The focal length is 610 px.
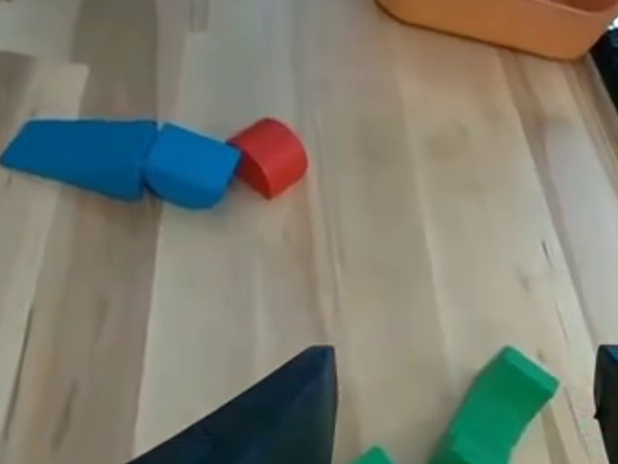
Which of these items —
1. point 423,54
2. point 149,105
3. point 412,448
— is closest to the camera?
point 412,448

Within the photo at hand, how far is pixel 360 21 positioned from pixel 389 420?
287 millimetres

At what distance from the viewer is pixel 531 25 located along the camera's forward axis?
0.429 m

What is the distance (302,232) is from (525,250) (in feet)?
0.425

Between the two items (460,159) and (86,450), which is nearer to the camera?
(86,450)

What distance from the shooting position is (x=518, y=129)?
401mm

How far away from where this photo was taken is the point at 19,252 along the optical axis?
0.899ft

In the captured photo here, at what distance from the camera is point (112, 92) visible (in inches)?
13.38

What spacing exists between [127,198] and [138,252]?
0.029 meters

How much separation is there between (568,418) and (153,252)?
21.0 cm

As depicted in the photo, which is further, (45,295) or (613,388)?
(45,295)

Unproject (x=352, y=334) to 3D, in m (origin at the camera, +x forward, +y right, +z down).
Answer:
(0.280, 0.021, 0.048)

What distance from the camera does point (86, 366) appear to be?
0.819 ft

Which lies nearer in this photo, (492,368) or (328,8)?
(492,368)

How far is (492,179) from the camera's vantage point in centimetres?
36.4

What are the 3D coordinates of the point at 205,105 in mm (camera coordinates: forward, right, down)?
(349, -54, -68)

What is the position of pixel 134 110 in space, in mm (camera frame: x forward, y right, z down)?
(336, -87, -62)

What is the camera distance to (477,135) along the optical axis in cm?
38.6

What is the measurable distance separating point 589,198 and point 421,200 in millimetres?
124

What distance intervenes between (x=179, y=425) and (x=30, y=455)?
0.163 ft

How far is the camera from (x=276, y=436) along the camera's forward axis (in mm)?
74

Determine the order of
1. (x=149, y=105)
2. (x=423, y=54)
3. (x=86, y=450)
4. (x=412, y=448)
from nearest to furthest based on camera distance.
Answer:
(x=86, y=450)
(x=412, y=448)
(x=149, y=105)
(x=423, y=54)

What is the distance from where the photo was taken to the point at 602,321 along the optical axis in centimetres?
31.4
